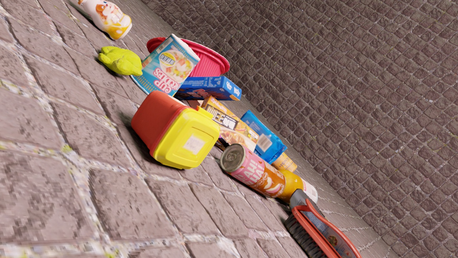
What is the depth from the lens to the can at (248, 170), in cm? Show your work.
Opposite edges: (222, 152), (283, 190)
Real size parallel to the image plane ≈ 13.6 cm
Size in the image = √((283 - 222)² + (190 - 152)²) = 72 px
Focal length ≈ 330 px
Distance from the camera = focal length × real size / size in the image = 330 × 13.6 / 72 = 62.3 cm
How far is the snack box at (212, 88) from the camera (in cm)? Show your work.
Opposite edges: (176, 92), (241, 92)
Real size parallel to the image plane ≈ 13.9 cm
Size in the image = 241 - 176 = 65 px
Distance from the camera = focal length × real size / size in the image = 330 × 13.9 / 65 = 70.6 cm
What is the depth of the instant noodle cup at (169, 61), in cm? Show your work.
Opposite edges: (186, 43), (146, 93)
Real size parallel to the image plane ≈ 12.2 cm
Size in the image = √((186 - 146)² + (93 - 43)²) = 64 px
Distance from the camera = focal length × real size / size in the image = 330 × 12.2 / 64 = 62.9 cm
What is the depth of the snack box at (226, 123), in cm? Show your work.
Opposite edges: (200, 106), (253, 151)
Real size parallel to the image plane ≈ 14.7 cm
Size in the image = √((253 - 200)² + (151 - 106)²) = 70 px
Distance from the camera = focal length × real size / size in the image = 330 × 14.7 / 70 = 69.3 cm
